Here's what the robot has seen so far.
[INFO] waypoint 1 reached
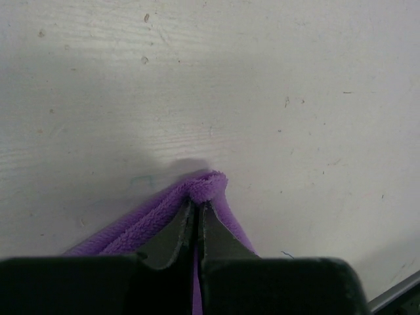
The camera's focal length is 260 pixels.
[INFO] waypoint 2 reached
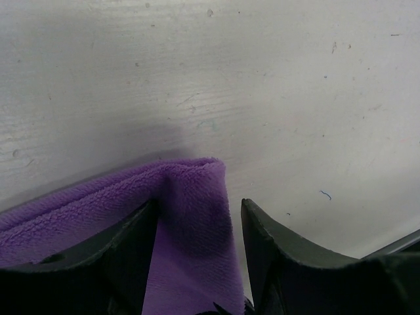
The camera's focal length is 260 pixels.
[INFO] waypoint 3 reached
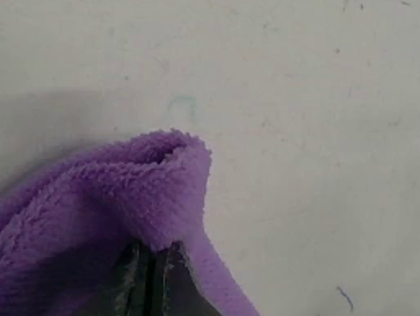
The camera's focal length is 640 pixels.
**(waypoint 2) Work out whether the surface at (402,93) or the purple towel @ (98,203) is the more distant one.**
surface at (402,93)

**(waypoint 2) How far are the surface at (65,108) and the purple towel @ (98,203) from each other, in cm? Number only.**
5.1

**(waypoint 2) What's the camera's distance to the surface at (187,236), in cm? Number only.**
14.2

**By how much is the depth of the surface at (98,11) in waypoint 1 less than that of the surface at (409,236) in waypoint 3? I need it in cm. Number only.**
24.6

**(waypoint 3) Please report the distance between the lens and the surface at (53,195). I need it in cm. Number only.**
14.1

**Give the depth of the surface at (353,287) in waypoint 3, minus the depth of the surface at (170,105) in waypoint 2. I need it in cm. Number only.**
16.0

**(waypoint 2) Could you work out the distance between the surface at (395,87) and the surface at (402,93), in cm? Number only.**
1.5

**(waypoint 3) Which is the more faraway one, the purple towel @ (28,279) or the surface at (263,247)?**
surface at (263,247)

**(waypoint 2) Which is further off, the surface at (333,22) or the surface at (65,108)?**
surface at (333,22)

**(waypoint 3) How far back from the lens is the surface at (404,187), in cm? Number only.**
34.0

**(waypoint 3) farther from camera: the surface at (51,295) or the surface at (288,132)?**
surface at (288,132)

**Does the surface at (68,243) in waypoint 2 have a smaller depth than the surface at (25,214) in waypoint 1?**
No

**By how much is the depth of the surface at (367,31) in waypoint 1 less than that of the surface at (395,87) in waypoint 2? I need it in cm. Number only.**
3.4

